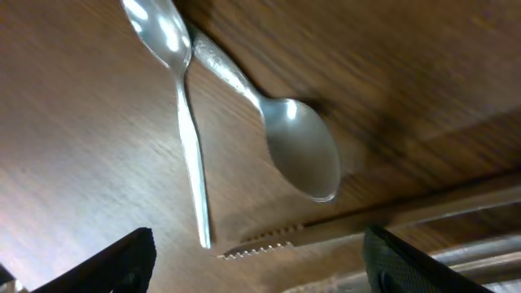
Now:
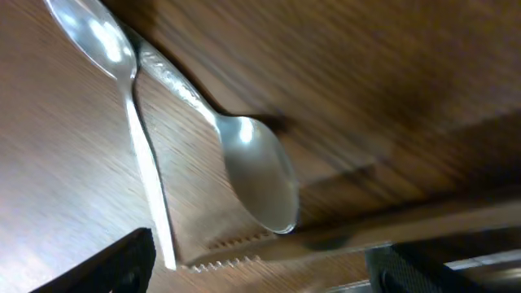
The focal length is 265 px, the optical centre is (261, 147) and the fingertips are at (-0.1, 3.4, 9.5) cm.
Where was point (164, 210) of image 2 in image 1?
[203, 190]
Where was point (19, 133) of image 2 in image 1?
[71, 119]
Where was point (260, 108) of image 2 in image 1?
[302, 92]
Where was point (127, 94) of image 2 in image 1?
[178, 81]
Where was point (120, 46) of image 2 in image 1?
[180, 37]
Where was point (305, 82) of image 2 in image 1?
[346, 67]
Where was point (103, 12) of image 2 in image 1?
[169, 6]
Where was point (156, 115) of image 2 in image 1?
[204, 101]
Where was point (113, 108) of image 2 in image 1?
[163, 94]
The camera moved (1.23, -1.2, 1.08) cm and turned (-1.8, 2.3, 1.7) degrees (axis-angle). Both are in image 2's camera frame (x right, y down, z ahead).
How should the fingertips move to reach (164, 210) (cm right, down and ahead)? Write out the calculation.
Same point in image 1: (203, 190)
Lens distortion: small
Without the rotation = (203, 190) rotated by (1.8, -2.3, -1.7) degrees = (193, 184)
Disparity in x = 193 − 164 = 29 px
Pixels from centre = 193 − 261 = -68 px
Depth = (focal length × move right − pixels from centre × move ahead) ÷ disparity = (265 × 1.23 − (-68) × 1.08) ÷ 29 = (325.95 − (-73.44)) ÷ 29 = 399.39 ÷ 29 = 13.8 cm
Right of the camera = (x − centre x) × depth ÷ focal length = (164 − 261) × 13.8 ÷ 265 = -5.1 cm
Down from the camera = (y − centre y) × depth ÷ focal length = (210 − 147) × 13.8 ÷ 265 = 3.3 cm
Offset = (right, down, depth) − fingertips = (-5.1, 3.3, 13.8) − (-0.1, 3.4, 9.5) = (-5.0, -0.1, 4.3) cm
Between the fingers? no
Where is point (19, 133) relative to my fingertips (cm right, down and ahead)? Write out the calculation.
Same point in image 1: (71, 119)
Lens distortion: small
Without the rotation = (71, 119) rotated by (1.8, -2.3, -1.7) degrees = (53, 116)
Disparity in x = 53 − 19 = 34 px
Pixels from centre = 53 − 261 = -208 px
Depth = (focal length × move right − pixels from centre × move ahead) ÷ disparity = (265 × 1.23 − (-208) × 1.08) ÷ 34 = (325.95 − (-224.64)) ÷ 34 = 550.59 ÷ 34 = 16.2 cm
Right of the camera ≈ -15.0 cm
Down from the camera ≈ -0.8 cm
Offset = (right, down, depth) − fingertips = (-15.0, -0.8, 16.2) − (-0.1, 3.4, 9.5) = (-14.9, -4.2, 6.7) cm
Between the fingers? no
